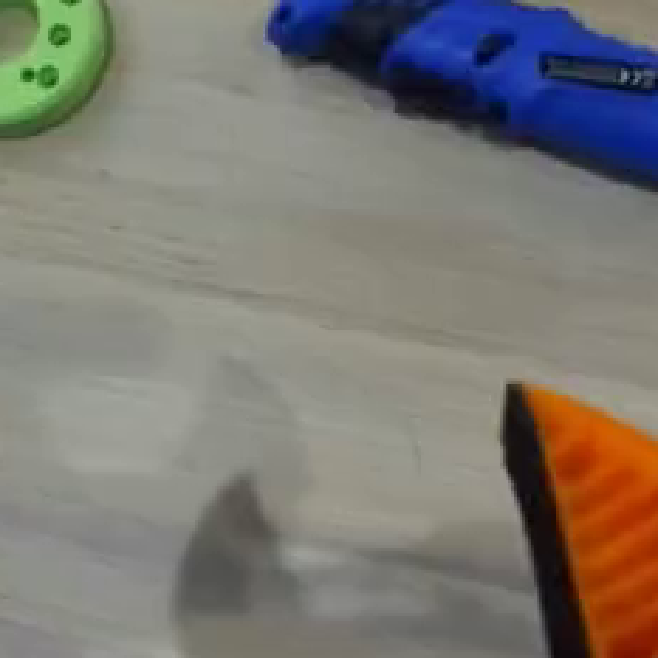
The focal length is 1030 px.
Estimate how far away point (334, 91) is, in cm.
44.4
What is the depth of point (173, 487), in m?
0.42
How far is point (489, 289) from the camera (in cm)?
42.3
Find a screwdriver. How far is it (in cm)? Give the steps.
Position in the image: (529, 72)
Endpoints: (521, 143), (566, 12)
Size in the image = sqrt((566 - 521)^2 + (143 - 12)^2) = 139 px
Actual size: about 5.2 cm
Distance from the camera = focal length * actual size / size in the image = 1030 * 5.2 / 139 = 38.5 cm
